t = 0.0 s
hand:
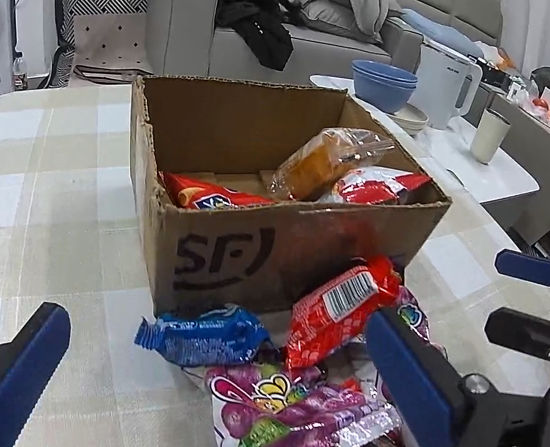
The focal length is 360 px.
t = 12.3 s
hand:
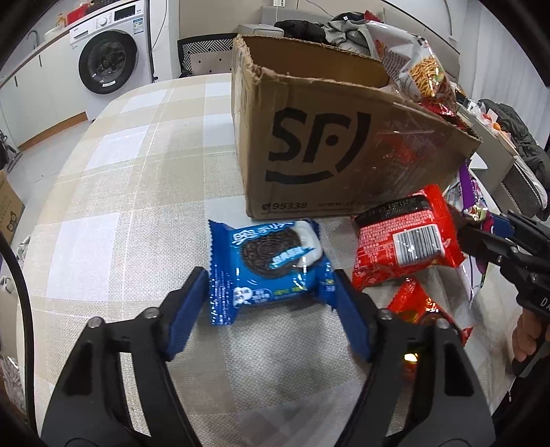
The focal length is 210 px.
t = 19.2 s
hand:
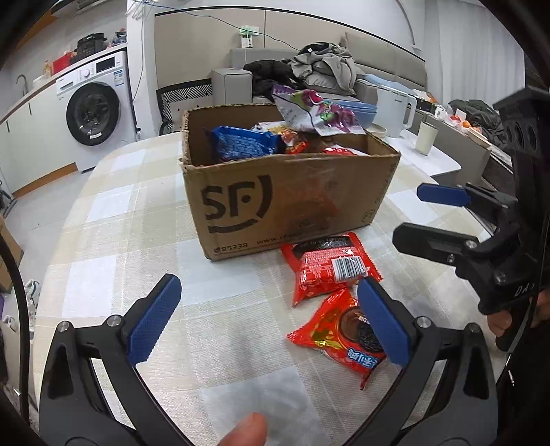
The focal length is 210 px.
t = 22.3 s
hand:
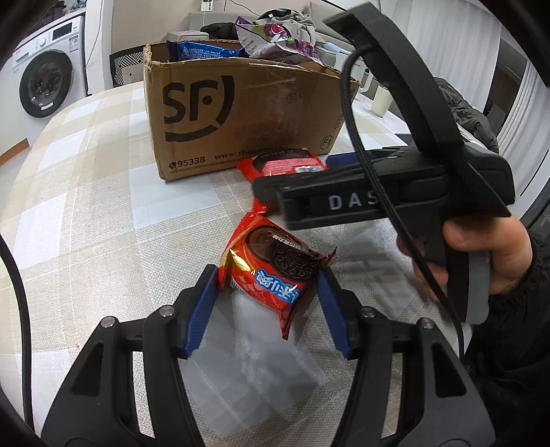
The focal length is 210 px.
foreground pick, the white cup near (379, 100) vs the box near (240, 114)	The box.
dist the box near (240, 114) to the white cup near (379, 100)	0.999 meters.
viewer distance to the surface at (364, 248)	0.172 meters.
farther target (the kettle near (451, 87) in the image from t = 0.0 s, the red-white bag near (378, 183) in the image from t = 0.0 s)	The kettle.
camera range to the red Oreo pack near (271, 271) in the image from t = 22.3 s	0.115 meters.
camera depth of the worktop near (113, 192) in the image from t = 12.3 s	0.166 meters.
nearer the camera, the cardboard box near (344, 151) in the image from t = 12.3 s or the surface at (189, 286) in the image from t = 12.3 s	The surface at (189, 286) in the image from t = 12.3 s.
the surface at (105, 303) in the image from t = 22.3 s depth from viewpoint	0.102 meters.
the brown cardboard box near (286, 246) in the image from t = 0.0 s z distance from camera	0.220 meters.
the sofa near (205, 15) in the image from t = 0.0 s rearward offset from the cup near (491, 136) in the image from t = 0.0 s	0.540 meters.
